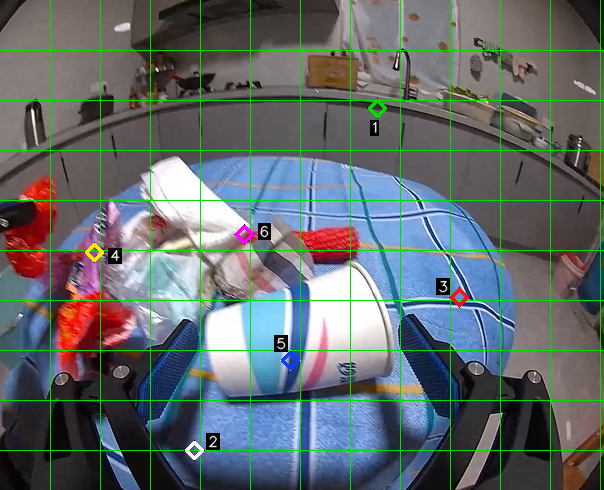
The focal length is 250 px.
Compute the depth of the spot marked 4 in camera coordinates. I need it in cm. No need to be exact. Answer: 15 centimeters
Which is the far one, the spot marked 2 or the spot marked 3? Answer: the spot marked 3
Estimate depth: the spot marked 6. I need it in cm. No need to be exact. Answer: 20 centimeters
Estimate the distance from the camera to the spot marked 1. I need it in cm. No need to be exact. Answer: 113 centimeters
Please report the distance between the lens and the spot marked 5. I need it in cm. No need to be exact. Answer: 10 centimeters
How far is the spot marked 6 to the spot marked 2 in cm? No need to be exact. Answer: 16 centimeters
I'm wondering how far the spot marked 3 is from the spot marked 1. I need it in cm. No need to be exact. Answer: 126 centimeters
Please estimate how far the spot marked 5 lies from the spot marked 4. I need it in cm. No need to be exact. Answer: 19 centimeters
